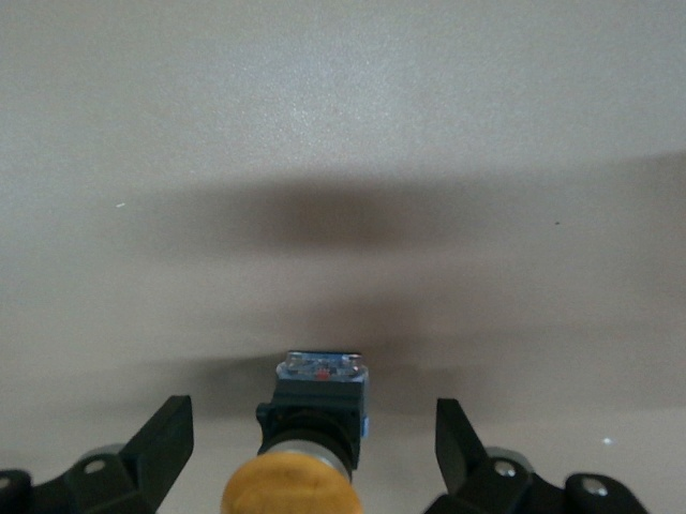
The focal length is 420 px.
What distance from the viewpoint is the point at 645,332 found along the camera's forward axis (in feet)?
0.58

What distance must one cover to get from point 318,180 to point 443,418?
0.324ft

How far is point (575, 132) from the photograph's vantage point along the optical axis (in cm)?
16.0

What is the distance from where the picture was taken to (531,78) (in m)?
0.16

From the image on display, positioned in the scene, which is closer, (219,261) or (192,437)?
(192,437)

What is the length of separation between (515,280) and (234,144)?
0.13m

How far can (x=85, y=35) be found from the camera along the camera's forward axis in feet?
0.51

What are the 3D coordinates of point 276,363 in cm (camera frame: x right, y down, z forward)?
(-3.1, 4.7, 18.4)

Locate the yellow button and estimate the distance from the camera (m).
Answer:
(289,487), 0.107 m

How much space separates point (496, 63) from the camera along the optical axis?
155 mm

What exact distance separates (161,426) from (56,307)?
0.307 ft

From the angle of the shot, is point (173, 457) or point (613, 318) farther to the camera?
point (613, 318)

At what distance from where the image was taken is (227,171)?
0.544ft

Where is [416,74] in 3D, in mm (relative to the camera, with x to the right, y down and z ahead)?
(27, -70, 157)

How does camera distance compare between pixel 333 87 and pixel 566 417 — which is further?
pixel 566 417

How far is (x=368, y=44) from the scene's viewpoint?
0.507ft

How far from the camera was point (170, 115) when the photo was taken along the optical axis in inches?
6.35
